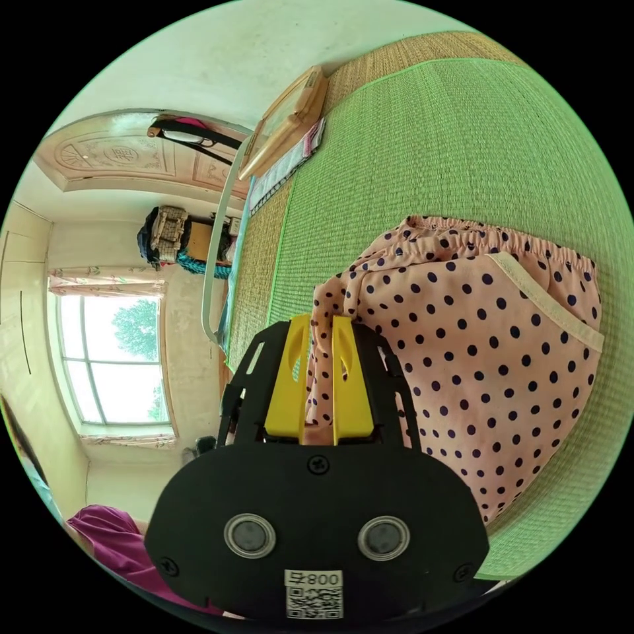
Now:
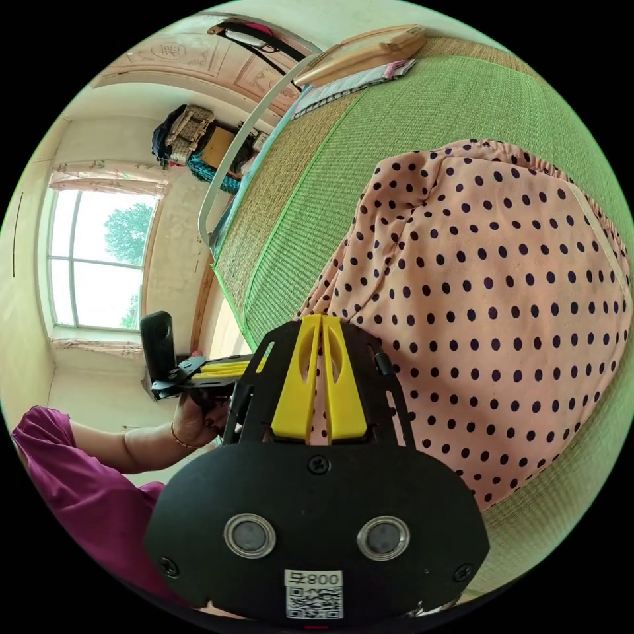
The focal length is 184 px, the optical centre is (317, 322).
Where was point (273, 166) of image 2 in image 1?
[249, 268]
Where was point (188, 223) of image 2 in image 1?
[193, 315]
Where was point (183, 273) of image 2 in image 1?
[200, 361]
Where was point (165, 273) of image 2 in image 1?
[182, 364]
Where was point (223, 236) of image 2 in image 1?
[228, 334]
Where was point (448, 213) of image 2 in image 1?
[372, 316]
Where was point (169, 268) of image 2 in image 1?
[185, 359]
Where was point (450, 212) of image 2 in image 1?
[374, 314]
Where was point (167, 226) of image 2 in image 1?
[174, 321]
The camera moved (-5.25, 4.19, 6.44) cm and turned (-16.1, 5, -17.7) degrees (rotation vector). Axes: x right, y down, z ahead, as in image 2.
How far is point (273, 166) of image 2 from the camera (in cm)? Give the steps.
Match in image 1: (249, 268)
Lens distortion: too large to triangulate
Depth by eye: about 36.5 cm
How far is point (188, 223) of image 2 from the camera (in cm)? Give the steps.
Match in image 1: (193, 315)
Lens distortion: too large to triangulate
Depth by eye: about 188.0 cm
